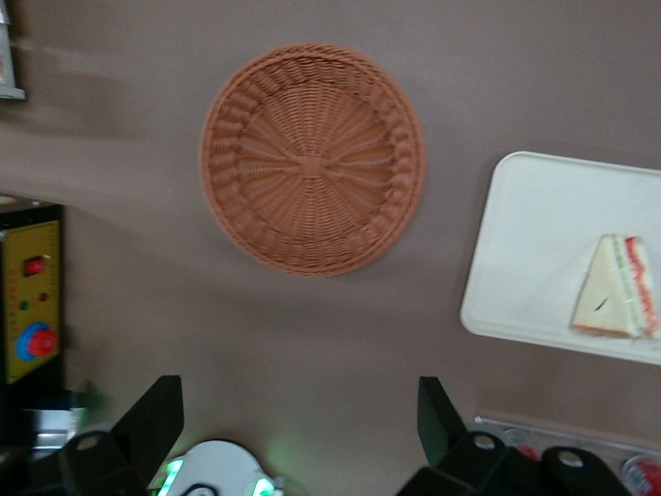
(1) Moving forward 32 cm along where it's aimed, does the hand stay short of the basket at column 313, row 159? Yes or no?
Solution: yes
